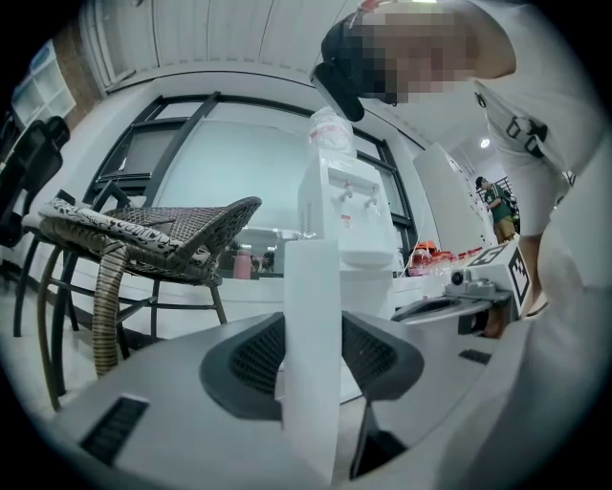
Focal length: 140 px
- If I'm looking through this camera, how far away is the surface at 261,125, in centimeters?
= 129.3
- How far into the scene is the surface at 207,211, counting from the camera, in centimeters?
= 20.2
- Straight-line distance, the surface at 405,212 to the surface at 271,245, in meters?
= 1.613
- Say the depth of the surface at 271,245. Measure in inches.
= 40.2
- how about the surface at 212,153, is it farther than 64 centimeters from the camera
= yes
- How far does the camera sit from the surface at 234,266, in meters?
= 0.607
